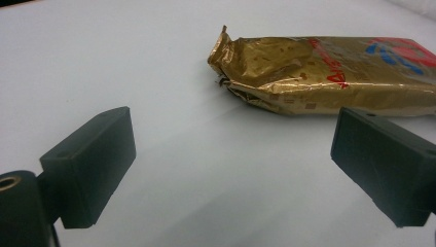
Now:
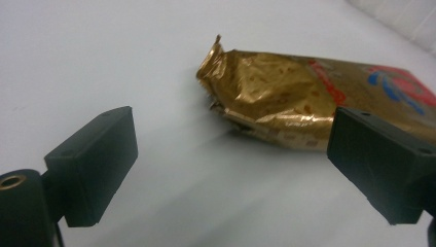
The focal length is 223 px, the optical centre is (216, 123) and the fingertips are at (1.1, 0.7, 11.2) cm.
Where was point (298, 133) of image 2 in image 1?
[296, 96]
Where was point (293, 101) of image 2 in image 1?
[290, 70]
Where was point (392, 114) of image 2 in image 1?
[387, 75]
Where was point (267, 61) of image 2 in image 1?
[270, 43]
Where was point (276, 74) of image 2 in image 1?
[277, 53]
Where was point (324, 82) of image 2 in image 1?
[321, 55]
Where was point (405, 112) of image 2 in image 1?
[402, 73]
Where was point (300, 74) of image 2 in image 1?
[299, 50]
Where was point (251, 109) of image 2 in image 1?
[254, 81]
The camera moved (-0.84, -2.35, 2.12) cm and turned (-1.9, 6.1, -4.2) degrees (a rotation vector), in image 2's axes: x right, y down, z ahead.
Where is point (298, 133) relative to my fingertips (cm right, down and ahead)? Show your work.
In image 1: (296, 96)
Lens distortion: small
With the camera's turn undone = (296, 96) rotated by (1.9, -6.1, 4.2) degrees = (272, 94)
Shift in y = 94 − 133 = -39 px
Pixels from centre = 94 − 123 = -29 px
Depth = (focal length × move down − pixels from centre × move ahead) ÷ shift = (223 × (-2.35) − (-29) × 2.12) ÷ (-39) = (-524.05 − (-61.48)) ÷ (-39) = -462.57 ÷ (-39) = 11.9 cm
Right of the camera = (x − centre x) × depth ÷ focal length = (298 − 216) × 11.9 ÷ 223 = 4.4 cm
Down from the camera = (y − centre y) × depth ÷ focal length = (133 − 123) × 11.9 ÷ 223 = 0.5 cm
Offset = (right, down, depth) − fingertips = (4.4, 0.5, 11.9) − (1.1, 0.7, 11.2) = (3.3, -0.2, 0.7) cm
Would the fingertips close on that exact spot? maybe
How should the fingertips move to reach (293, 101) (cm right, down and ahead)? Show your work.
In image 1: (290, 70)
Lens distortion: small
With the camera's turn undone = (290, 70) rotated by (1.9, -6.1, 4.2) degrees = (269, 68)
Shift in y = 68 − 101 = -33 px
Pixels from centre = 68 − 123 = -55 px
Depth = (focal length × move down − pixels from centre × move ahead) ÷ shift = (223 × (-2.35) − (-55) × 2.12) ÷ (-33) = (-524.05 − (-116.6)) ÷ (-33) = -407.45 ÷ (-33) = 12.3 cm
Right of the camera = (x − centre x) × depth ÷ focal length = (293 − 216) × 12.3 ÷ 223 = 4.2 cm
Down from the camera = (y − centre y) × depth ÷ focal length = (101 − 123) × 12.3 ÷ 223 = -1.2 cm
Offset = (right, down, depth) − fingertips = (4.2, -1.2, 12.3) − (1.1, 0.7, 11.2) = (3.1, -1.9, 1.1) cm
Would the fingertips close on that exact spot? no
